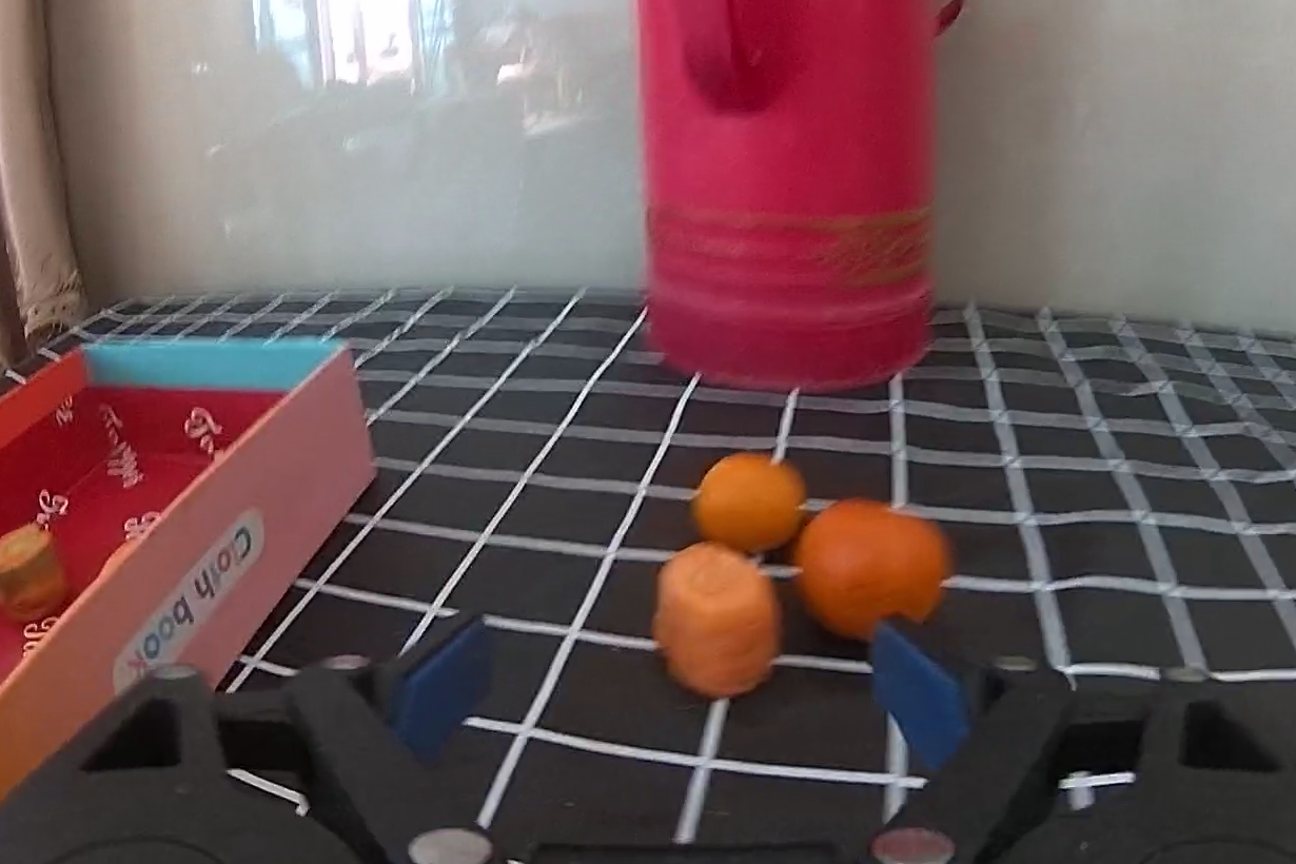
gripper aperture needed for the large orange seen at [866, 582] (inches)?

About 1.6 inches across.

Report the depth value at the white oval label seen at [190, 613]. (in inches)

About 7.0 inches from the camera.

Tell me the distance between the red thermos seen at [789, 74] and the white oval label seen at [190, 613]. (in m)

Somewhere around 0.278 meters.

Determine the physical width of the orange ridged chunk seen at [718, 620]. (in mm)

33 millimeters

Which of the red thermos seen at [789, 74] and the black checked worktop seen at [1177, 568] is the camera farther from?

That would be the red thermos.

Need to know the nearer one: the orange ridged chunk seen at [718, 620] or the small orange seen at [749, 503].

The closer one is the orange ridged chunk.

